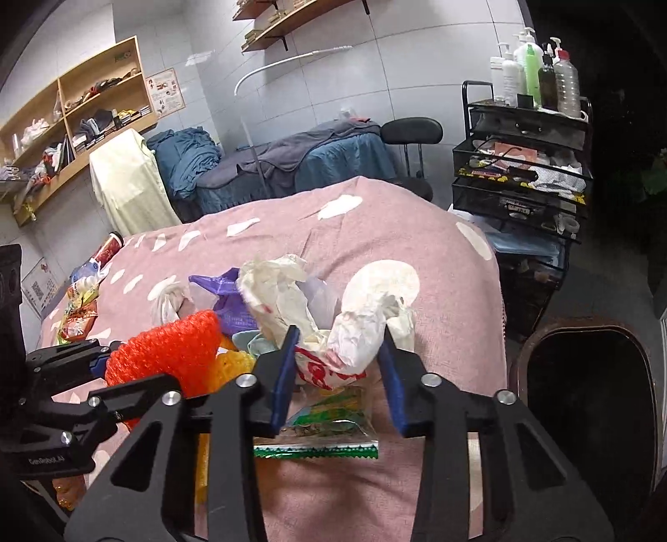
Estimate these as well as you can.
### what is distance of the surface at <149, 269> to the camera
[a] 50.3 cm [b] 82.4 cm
a

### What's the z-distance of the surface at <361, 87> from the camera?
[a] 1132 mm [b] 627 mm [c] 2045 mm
a

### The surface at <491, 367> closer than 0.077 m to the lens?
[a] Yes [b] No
b

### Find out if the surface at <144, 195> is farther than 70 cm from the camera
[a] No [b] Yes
b

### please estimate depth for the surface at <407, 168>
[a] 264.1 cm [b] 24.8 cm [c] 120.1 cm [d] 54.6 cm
c

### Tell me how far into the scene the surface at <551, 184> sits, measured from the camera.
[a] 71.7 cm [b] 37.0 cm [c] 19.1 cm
b

